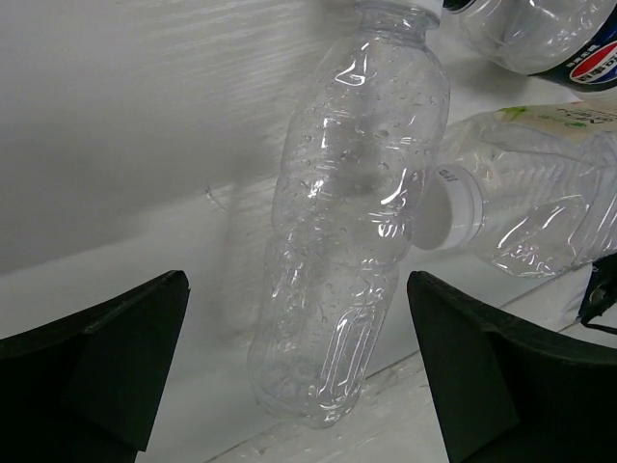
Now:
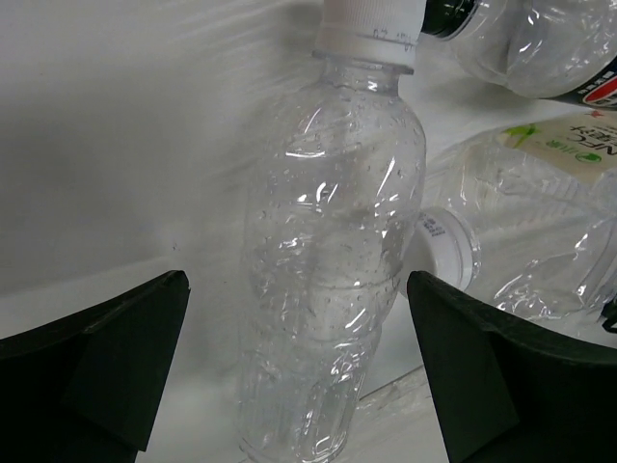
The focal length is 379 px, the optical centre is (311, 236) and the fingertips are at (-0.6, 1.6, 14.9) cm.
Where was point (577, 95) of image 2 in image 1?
[566, 69]
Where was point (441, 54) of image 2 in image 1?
[449, 35]
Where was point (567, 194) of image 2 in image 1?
[559, 152]
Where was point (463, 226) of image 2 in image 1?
[473, 177]
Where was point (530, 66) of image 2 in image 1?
[529, 36]
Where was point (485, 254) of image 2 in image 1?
[492, 208]
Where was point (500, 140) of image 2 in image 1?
[497, 116]
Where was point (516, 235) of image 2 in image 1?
[517, 191]
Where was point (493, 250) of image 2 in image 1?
[497, 203]
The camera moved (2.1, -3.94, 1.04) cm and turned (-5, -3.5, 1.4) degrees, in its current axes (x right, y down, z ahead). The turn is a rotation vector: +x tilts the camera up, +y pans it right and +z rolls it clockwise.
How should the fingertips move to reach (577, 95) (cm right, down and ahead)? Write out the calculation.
Same point in image 1: (566, 69)
Lens distortion: small
With the camera's turn undone = (566, 69) rotated by (5, 3.5, -1.4) degrees = (609, 12)
Shift in y = 12 - 95 = -83 px
Pixels from centre = 12 - 236 = -224 px
Depth = (focal length * move down - pixels from centre * move ahead) / shift = (379 * (-3.94) - (-224) * 1.04) / (-83) = (-1493.26 - (-232.96)) / (-83) = -1260.3 / (-83) = 15.2 cm
Right of the camera ≈ 10.9 cm
Down from the camera ≈ -5.8 cm
From the fingertips = (right, down, depth) - fingertips = (10.9, -5.8, 15.2) - (-0.6, 1.6, 14.9) = (11.5, -7.4, 0.3) cm
Between the fingers? no
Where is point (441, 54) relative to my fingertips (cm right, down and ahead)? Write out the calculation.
Same point in image 1: (449, 35)
Lens distortion: small
With the camera's turn undone = (449, 35) rotated by (5, 3.5, -1.4) degrees = (478, -19)
Shift in y = -19 - 54 = -73 px
Pixels from centre = -19 - 236 = -255 px
Depth = (focal length * move down - pixels from centre * move ahead) / shift = (379 * (-3.94) - (-255) * 1.04) / (-73) = (-1493.26 - (-265.2)) / (-73) = -1228.06 / (-73) = 16.8 cm
Right of the camera = (x - centre x) * depth / focal length = (441 - 311) * 16.8 / 379 = 5.8 cm
Down from the camera = (y - centre y) * depth / focal length = (54 - 236) * 16.8 / 379 = -8.1 cm
From the fingertips = (right, down, depth) - fingertips = (5.8, -8.1, 16.8) - (-0.6, 1.6, 14.9) = (6.4, -9.7, 1.9) cm
Between the fingers? no
